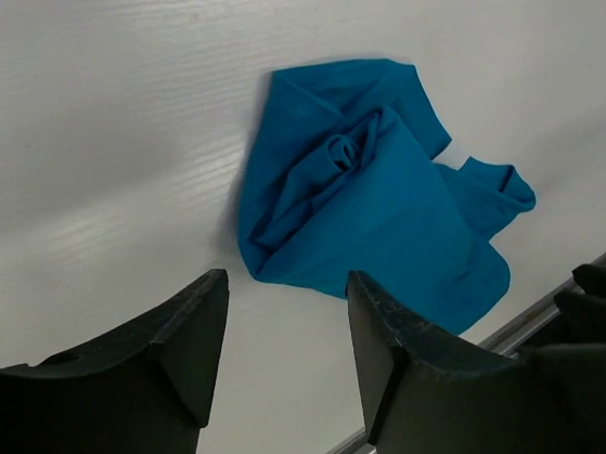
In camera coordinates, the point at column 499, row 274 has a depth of 32.3 cm.
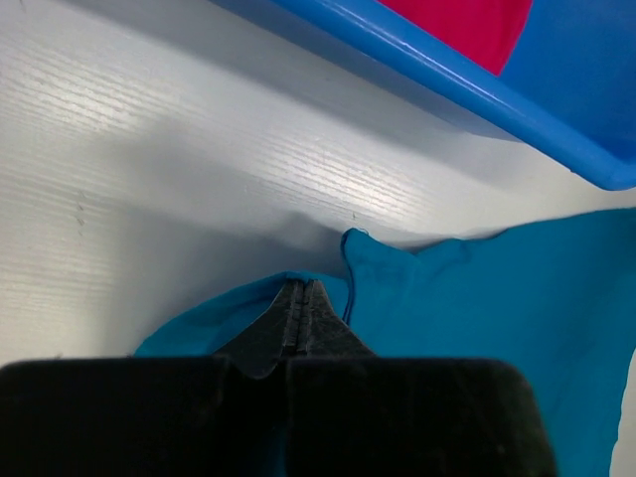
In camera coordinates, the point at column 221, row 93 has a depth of 24.4 cm.
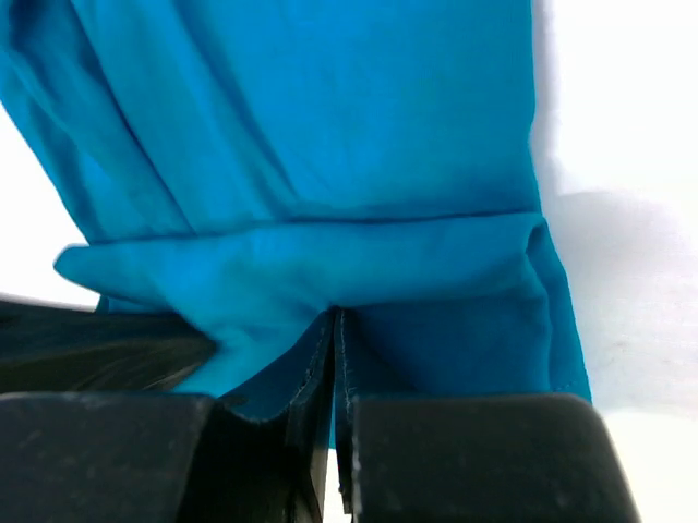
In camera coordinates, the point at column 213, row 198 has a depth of 14.8 cm.
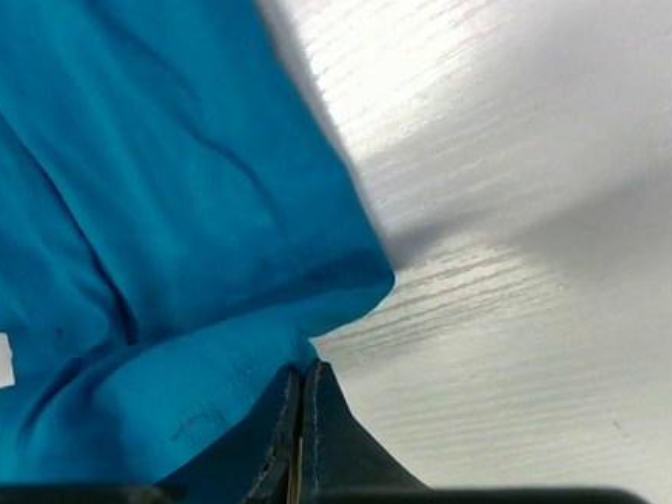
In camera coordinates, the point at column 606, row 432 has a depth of 18.7 cm.
